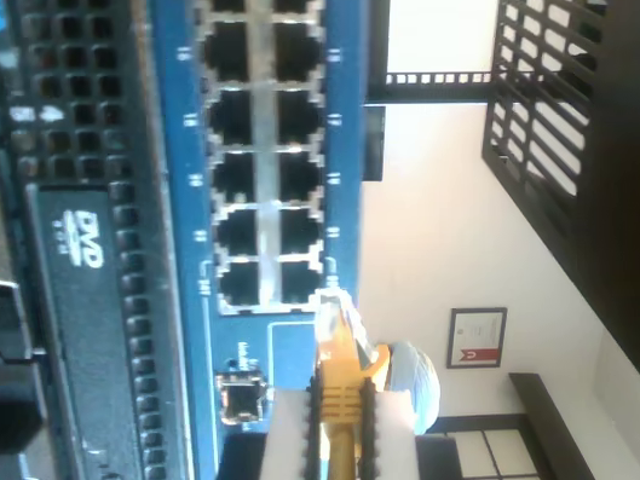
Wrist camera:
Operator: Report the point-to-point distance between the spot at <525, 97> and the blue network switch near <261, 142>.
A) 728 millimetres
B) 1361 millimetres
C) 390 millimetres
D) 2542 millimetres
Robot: C
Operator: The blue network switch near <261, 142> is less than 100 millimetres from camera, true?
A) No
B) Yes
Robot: A
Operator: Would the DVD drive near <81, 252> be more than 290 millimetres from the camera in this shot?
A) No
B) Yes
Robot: A
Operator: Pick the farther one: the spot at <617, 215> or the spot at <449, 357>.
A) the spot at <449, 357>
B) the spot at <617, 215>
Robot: A
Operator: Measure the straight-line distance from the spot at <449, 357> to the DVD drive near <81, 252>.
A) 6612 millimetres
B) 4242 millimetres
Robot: B
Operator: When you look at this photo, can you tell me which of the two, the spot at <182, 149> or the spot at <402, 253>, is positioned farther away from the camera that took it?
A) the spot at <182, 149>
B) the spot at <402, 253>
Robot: B
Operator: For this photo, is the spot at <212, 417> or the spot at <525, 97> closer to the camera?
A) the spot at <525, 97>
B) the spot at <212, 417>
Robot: B
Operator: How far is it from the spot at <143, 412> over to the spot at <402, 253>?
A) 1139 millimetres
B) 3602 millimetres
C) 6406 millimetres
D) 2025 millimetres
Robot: B
